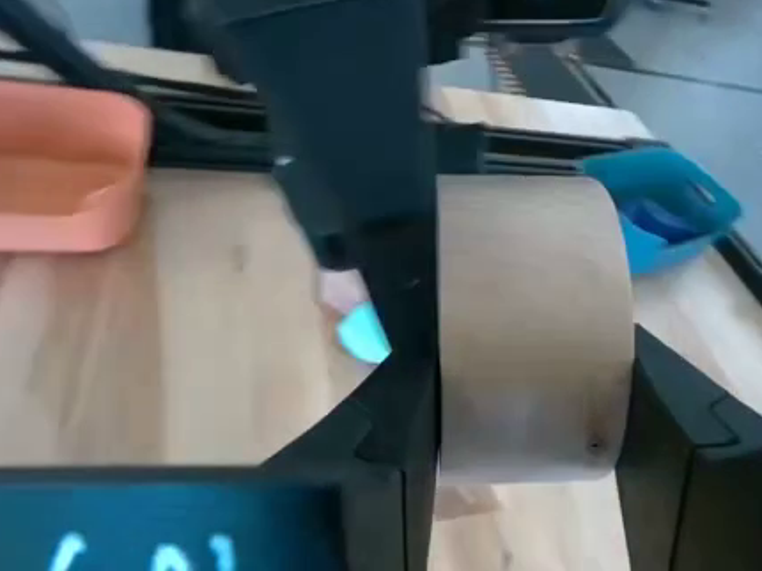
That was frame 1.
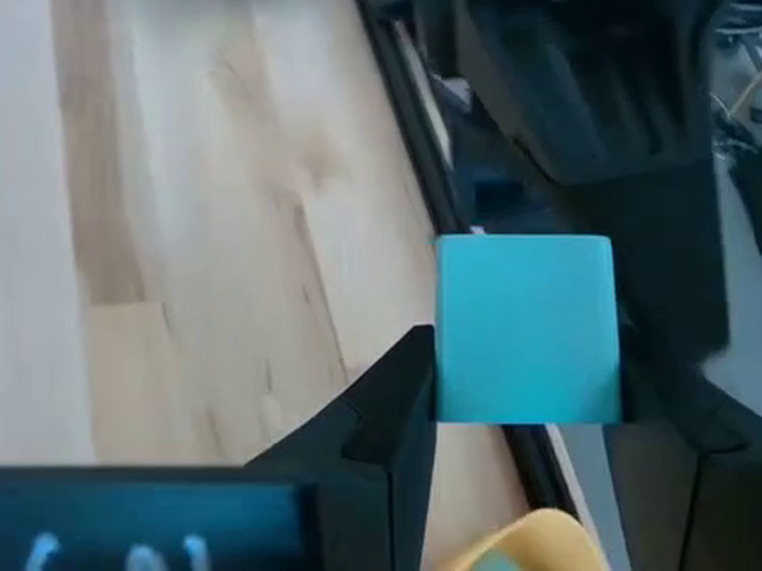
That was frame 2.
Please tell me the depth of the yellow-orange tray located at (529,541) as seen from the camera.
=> 30.1 cm
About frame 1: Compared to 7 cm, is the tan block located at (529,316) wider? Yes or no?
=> no
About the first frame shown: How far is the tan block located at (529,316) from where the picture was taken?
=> 8.9 cm
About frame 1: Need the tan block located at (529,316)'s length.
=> 5.2 cm
